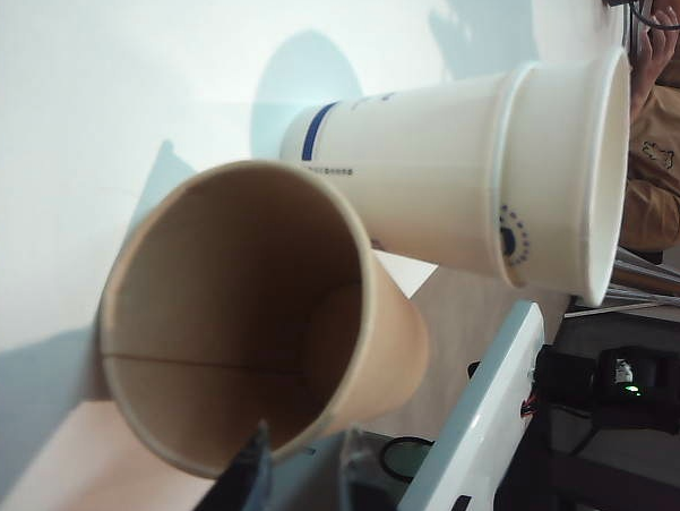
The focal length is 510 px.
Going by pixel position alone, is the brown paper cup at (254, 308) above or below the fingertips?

above

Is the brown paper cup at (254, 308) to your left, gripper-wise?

yes

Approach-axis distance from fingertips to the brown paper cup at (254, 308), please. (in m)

0.080 metres

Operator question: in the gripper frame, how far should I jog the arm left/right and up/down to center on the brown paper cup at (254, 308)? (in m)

0.028 metres left, then 0.028 metres down

